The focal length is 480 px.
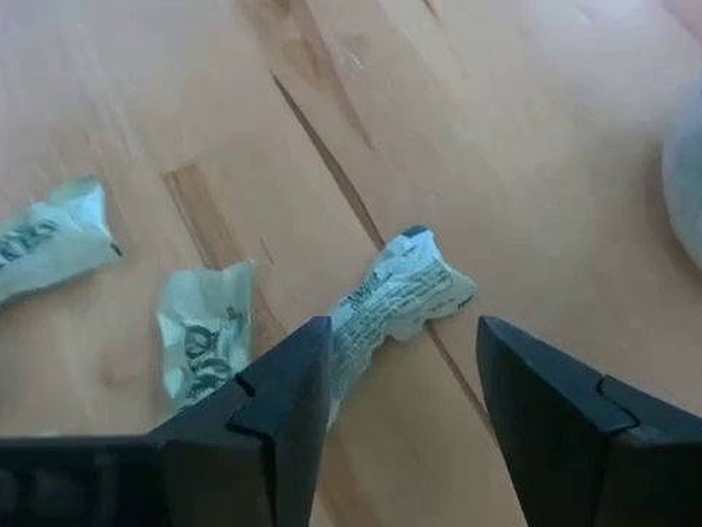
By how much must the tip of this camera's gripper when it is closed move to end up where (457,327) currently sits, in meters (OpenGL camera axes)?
(0.013, 0.001, -0.015)

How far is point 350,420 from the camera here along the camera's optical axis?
119mm

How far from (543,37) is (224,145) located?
0.10 metres

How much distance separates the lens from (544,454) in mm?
75

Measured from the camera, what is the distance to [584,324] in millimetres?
121

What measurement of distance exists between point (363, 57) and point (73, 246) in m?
0.10

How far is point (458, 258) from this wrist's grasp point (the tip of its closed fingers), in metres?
0.03

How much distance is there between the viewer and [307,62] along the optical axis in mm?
148

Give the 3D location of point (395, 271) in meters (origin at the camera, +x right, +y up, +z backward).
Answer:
(0.011, -0.002, -0.118)

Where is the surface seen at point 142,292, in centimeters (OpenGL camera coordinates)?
(-5.7, -0.8, -13.2)

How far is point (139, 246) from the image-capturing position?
0.14 meters

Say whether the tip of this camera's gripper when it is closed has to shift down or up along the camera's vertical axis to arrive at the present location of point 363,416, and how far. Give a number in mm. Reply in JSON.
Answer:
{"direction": "down", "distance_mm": 20}

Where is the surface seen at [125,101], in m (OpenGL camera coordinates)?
(-0.070, 0.050, -0.149)

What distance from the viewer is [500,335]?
0.303 ft

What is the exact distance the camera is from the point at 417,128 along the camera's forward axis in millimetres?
140

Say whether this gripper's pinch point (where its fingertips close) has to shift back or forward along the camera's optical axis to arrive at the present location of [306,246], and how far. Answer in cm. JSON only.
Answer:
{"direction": "forward", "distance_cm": 2.3}

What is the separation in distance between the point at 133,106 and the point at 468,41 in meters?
0.11

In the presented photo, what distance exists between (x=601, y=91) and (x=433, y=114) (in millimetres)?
51

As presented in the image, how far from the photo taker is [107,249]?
126 millimetres

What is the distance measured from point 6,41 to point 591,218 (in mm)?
191

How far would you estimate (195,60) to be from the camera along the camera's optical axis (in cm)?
15.1

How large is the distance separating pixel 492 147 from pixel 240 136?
0.07 meters
